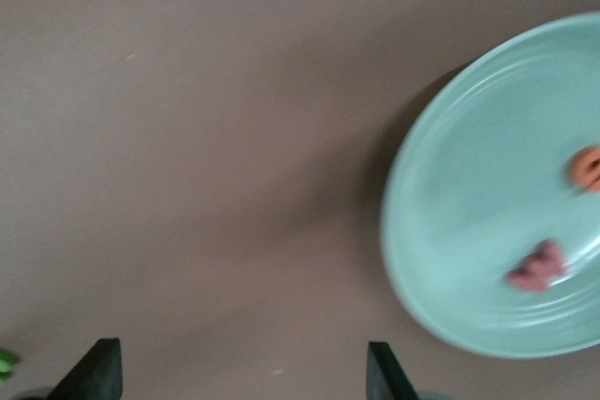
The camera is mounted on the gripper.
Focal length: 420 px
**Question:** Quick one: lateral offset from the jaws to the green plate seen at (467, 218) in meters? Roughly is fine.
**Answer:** Centering the tool tip on the green plate seen at (467, 218) calls for a sideways translation of 0.13 m to the right.

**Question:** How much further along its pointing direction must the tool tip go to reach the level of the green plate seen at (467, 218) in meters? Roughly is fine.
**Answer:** Along where the gripper points, the separation between its tips and the green plate seen at (467, 218) is 0.09 m.

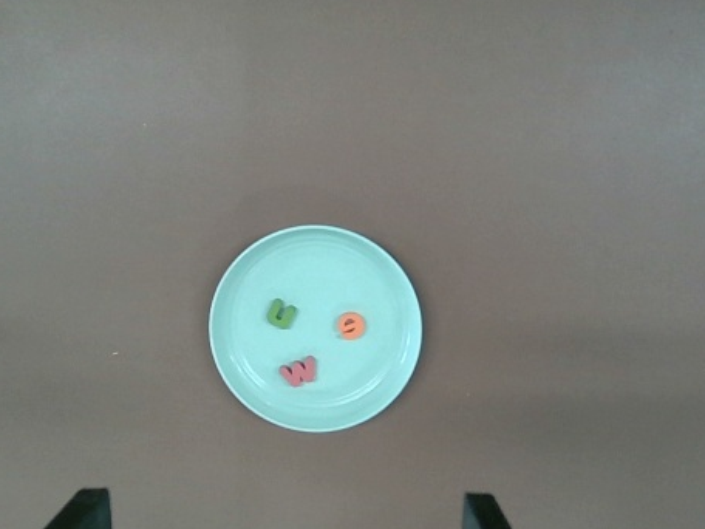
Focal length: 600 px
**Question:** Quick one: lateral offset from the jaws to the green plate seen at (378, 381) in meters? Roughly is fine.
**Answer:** Centering the tool tip on the green plate seen at (378, 381) calls for a sideways translation of 0.06 m to the right.

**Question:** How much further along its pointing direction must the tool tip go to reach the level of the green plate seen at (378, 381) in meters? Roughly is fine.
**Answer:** Along where the gripper points, the separation between its tips and the green plate seen at (378, 381) is 0.41 m.

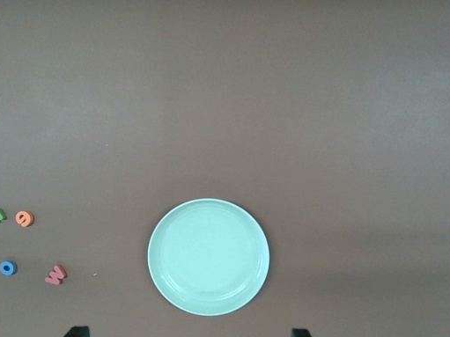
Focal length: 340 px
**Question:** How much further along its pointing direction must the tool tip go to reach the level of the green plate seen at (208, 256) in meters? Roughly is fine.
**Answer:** Along where the gripper points, the separation between its tips and the green plate seen at (208, 256) is 0.41 m.

